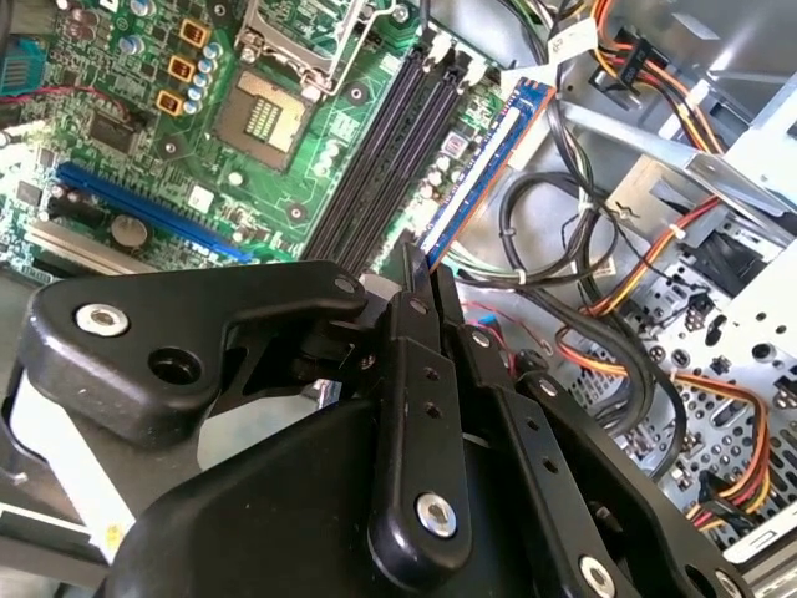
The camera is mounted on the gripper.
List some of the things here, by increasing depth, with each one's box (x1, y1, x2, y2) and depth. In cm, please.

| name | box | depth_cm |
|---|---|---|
| black cable bundle | [518, 288, 654, 436] | 23.6 |
| green computer motherboard | [0, 0, 503, 283] | 26.5 |
| orange and yellow wire | [587, 197, 720, 316] | 27.0 |

